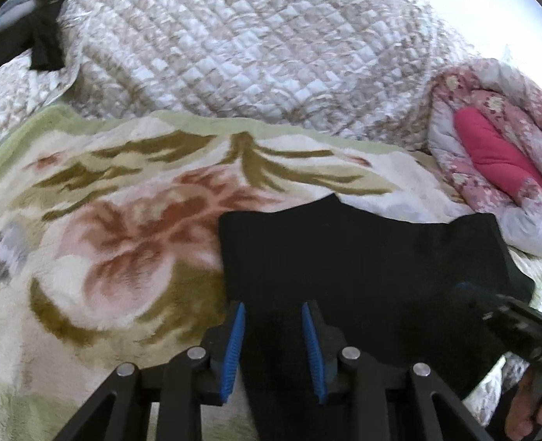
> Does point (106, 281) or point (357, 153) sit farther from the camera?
Point (357, 153).
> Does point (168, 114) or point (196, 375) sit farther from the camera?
Point (168, 114).
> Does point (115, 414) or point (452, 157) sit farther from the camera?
Point (452, 157).
